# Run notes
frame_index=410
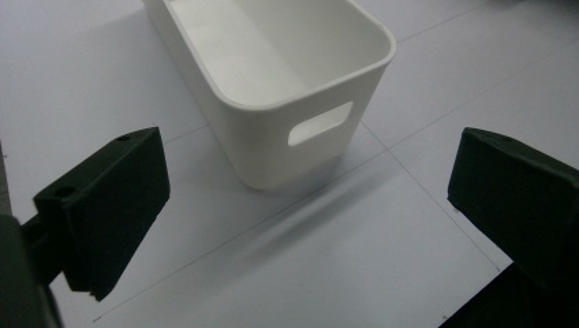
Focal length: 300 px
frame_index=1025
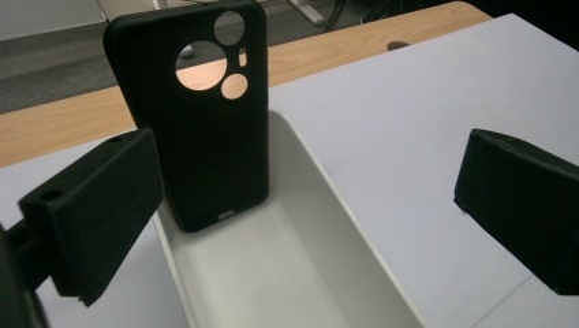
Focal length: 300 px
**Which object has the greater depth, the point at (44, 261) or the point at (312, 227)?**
Probably the point at (312, 227).

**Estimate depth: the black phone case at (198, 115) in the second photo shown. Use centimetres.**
I'd say 17.3 cm.

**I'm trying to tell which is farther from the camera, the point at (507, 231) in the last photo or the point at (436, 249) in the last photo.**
That's the point at (436, 249) in the last photo.

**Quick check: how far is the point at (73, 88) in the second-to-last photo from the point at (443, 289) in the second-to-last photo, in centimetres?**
Roughly 32.1 cm in a straight line.

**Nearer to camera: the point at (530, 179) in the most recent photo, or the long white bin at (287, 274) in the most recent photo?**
The point at (530, 179) in the most recent photo.

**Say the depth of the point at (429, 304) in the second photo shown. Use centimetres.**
About 22.9 cm from the camera.

